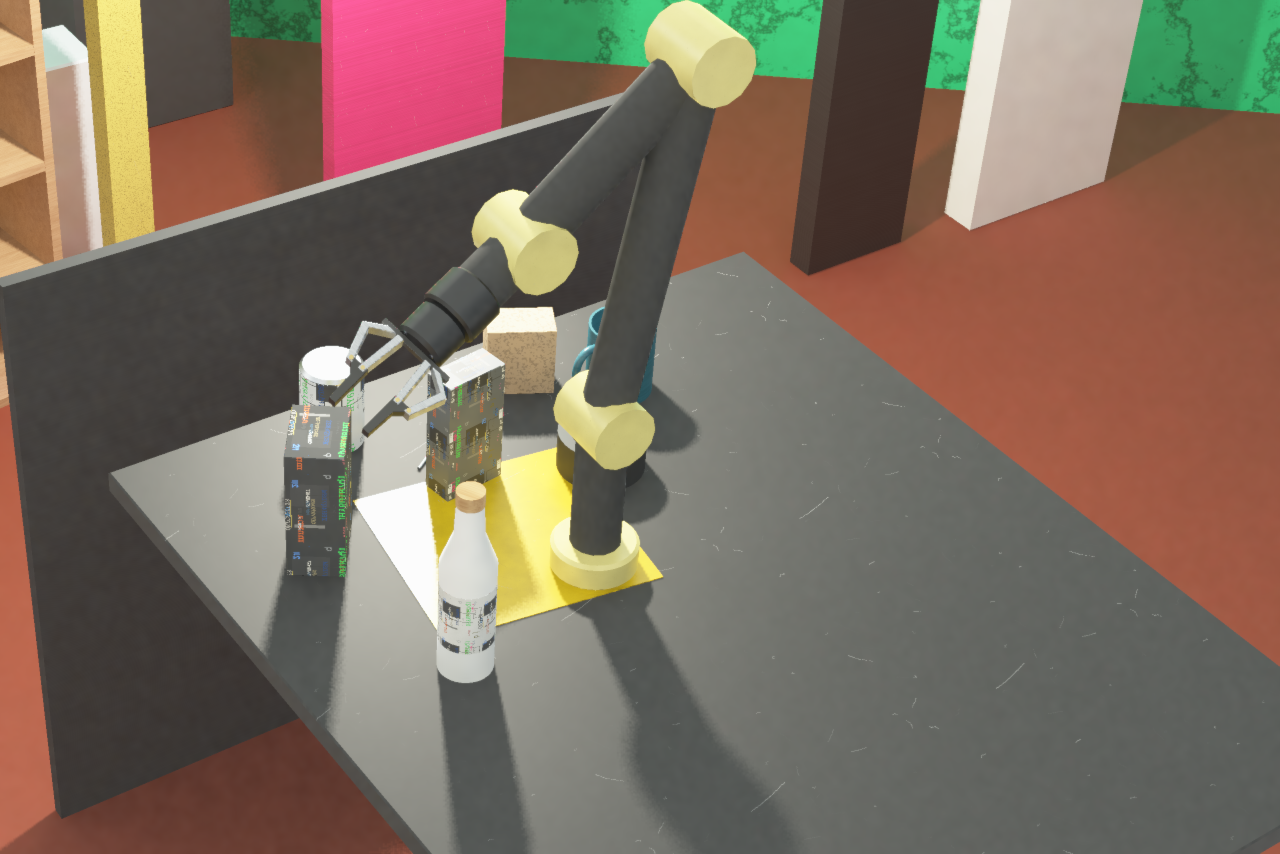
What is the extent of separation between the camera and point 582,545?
258.3 cm

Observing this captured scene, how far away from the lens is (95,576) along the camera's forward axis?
3.101 metres

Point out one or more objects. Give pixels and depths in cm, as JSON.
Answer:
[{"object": "box", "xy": [318, 490], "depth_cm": 251.3}]

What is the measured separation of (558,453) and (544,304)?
0.628 meters

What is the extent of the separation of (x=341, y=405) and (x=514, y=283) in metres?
0.430

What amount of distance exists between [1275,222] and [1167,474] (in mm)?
928

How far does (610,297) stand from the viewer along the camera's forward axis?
2426mm

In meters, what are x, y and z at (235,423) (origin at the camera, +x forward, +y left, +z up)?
(3.106, 0.527, 0.005)

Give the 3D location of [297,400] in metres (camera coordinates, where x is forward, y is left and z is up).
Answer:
(3.151, 0.452, 0.035)

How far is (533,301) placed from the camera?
3.321 meters

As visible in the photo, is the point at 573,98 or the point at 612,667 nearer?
the point at 612,667

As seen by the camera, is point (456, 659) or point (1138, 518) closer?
point (456, 659)

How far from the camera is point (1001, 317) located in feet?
14.633

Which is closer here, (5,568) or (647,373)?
(647,373)

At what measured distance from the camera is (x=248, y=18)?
509.4 centimetres

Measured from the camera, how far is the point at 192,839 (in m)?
3.292

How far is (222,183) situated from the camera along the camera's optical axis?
15.246 ft

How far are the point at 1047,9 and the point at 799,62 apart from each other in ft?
2.552
